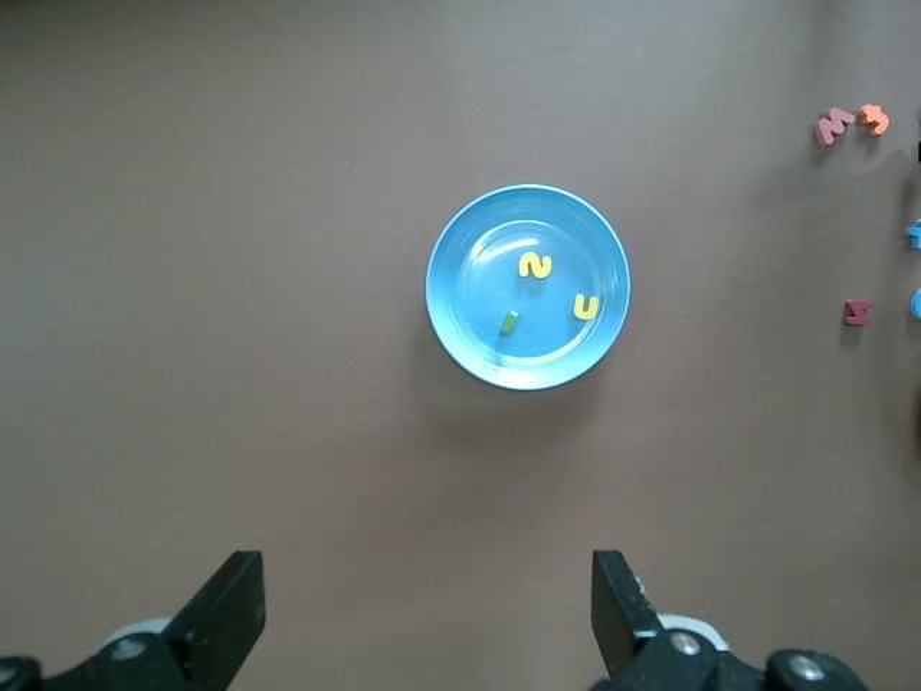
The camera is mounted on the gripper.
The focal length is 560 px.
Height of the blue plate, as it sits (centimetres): 2.3
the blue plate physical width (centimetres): 19.6
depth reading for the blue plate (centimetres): 55.7
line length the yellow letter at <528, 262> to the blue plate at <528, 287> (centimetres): 2.4
